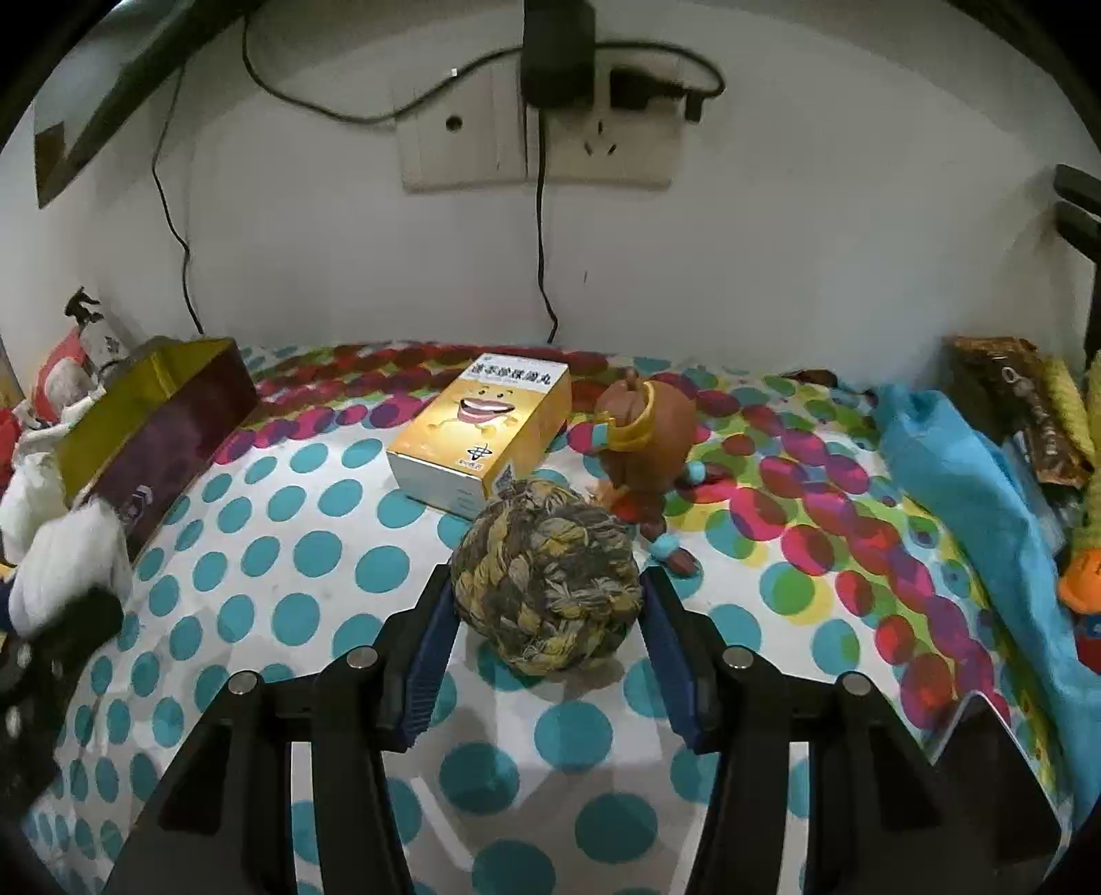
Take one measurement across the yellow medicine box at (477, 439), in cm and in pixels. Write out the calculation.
True size ≈ 9.5 cm
Opposite edges: (416, 498), (559, 362)
Apparent size = sqrt((559 - 416)^2 + (498 - 362)^2) = 197 px
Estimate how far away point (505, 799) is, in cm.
9.8
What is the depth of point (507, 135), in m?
0.189
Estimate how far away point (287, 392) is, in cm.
26.6
